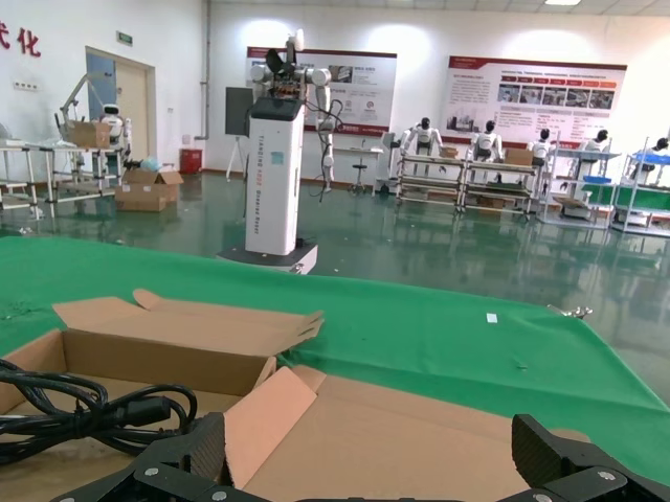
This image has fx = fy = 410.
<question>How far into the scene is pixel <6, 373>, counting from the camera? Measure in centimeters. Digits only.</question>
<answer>33.9</answer>
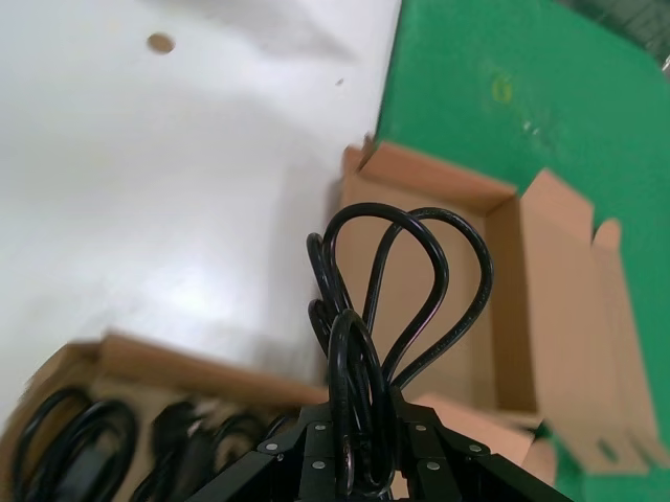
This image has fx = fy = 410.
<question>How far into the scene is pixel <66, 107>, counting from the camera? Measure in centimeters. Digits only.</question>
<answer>37.4</answer>
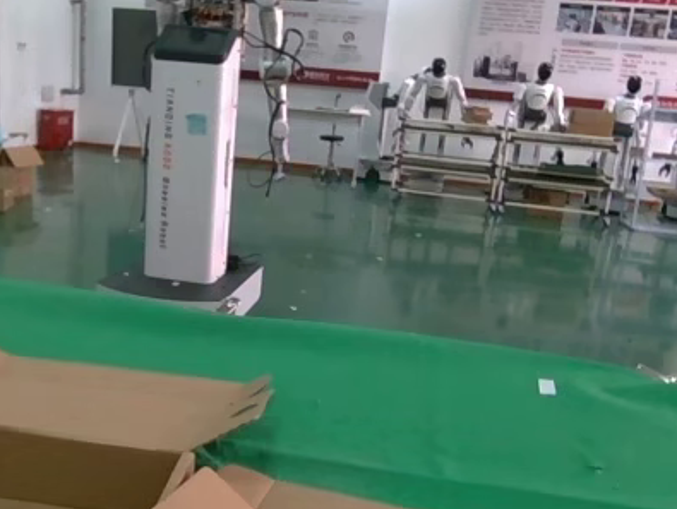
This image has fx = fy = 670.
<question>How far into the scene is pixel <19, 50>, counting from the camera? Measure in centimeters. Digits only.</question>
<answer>630.9</answer>
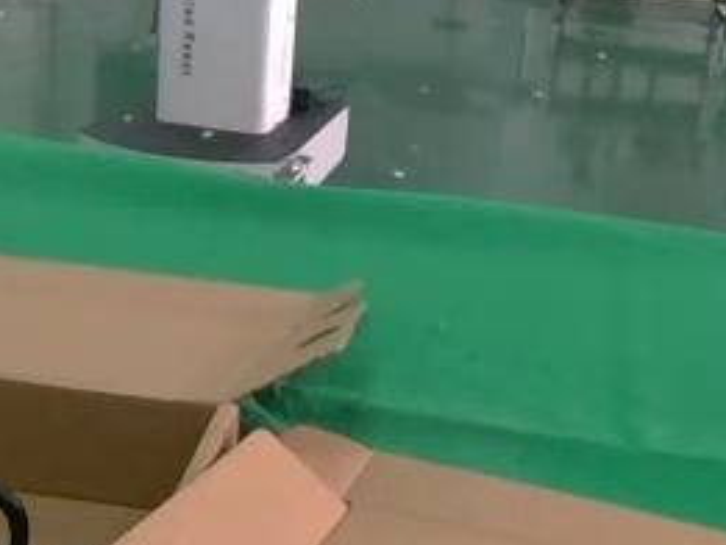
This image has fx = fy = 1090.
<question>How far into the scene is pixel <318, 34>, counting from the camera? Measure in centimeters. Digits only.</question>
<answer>477.9</answer>
